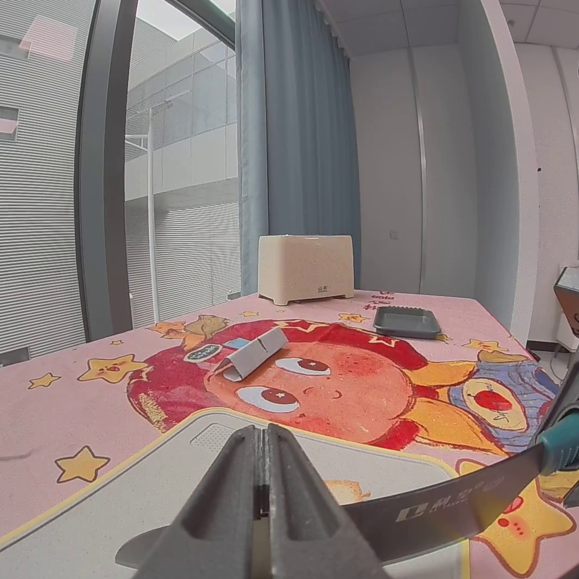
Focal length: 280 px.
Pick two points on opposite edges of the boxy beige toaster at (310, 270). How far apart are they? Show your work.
Physical size ≈ 24.6 cm
Edge pixels: (258, 270), (353, 270)
Apparent size = 353 - 258 = 95 px
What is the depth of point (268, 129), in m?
1.089
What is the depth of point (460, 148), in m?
2.037
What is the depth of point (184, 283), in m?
1.143
